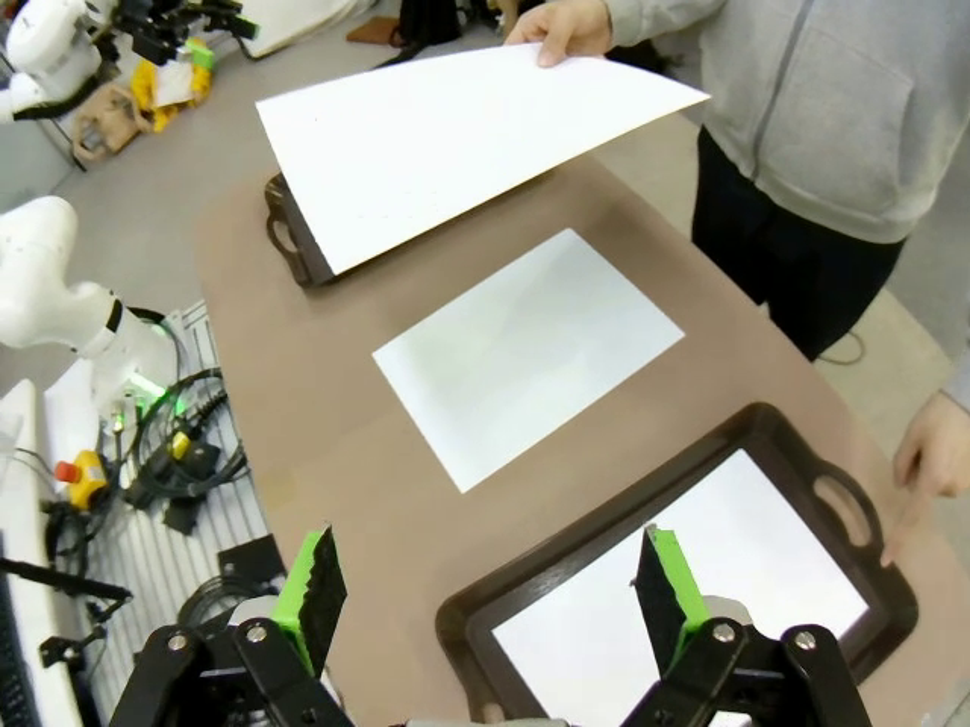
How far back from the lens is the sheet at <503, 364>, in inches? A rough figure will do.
~24 in.
